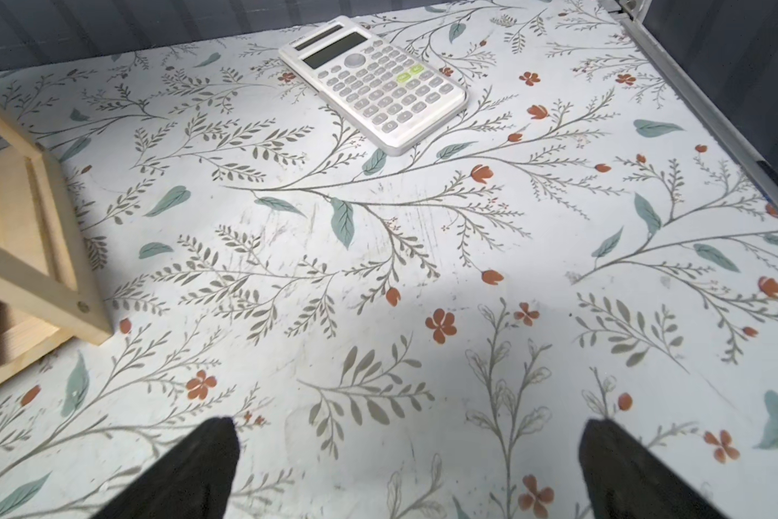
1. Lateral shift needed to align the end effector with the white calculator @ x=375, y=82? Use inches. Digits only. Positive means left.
1.3
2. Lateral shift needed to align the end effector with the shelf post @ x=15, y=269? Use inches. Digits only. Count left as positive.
7.0
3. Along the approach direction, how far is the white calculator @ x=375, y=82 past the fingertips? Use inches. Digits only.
9.9
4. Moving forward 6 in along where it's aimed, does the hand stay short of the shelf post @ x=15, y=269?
No
